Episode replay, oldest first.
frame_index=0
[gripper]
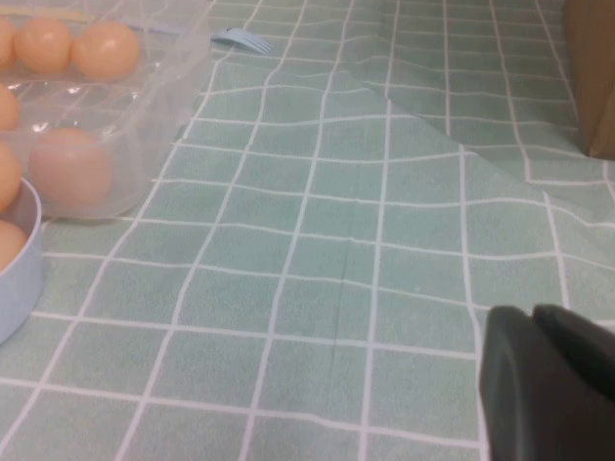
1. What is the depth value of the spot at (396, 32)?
Looks like 54.2 cm.
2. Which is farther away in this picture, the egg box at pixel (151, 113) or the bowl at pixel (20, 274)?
That's the egg box.
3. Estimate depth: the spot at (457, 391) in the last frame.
Estimated at 25.1 cm.
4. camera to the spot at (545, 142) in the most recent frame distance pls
It's about 40.5 cm away.
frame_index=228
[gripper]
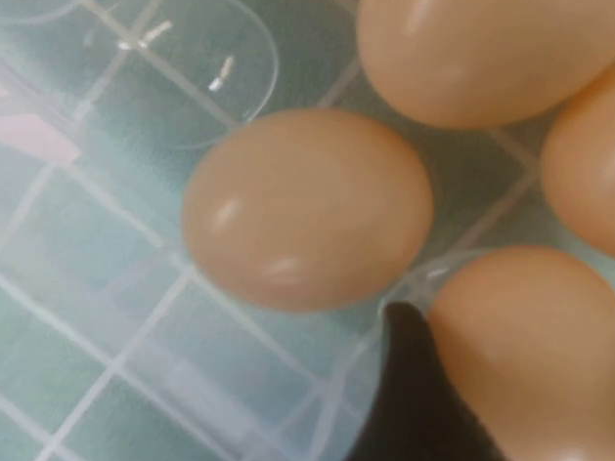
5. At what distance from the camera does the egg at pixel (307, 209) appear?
The egg at pixel (307, 209) sits about 10.7 cm away.
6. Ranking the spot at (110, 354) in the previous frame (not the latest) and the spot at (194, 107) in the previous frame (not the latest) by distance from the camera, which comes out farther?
the spot at (194, 107) in the previous frame (not the latest)
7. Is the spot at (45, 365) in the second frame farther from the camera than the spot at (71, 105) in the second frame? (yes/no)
yes
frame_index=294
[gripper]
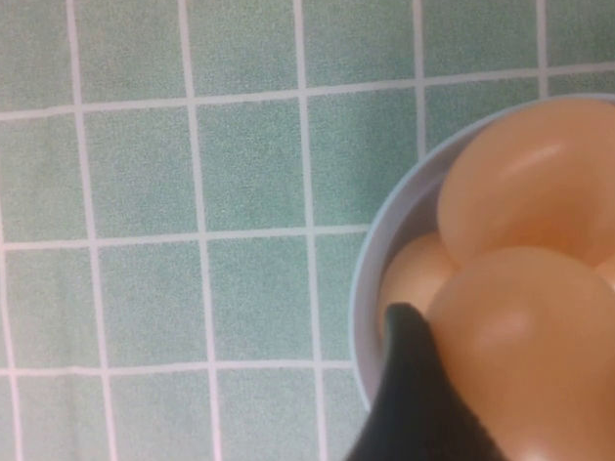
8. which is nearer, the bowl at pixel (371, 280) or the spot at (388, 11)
Closer: the bowl at pixel (371, 280)
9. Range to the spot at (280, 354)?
21.4 cm, roughly.
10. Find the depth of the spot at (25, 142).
Looks like 22.0 cm.
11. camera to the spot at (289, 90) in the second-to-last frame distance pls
Maybe 14.4 cm.
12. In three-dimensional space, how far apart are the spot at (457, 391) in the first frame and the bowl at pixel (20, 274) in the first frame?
Around 19.9 cm, point to point.
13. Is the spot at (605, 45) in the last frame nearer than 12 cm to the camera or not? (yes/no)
no
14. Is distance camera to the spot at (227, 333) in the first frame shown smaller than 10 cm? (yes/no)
no
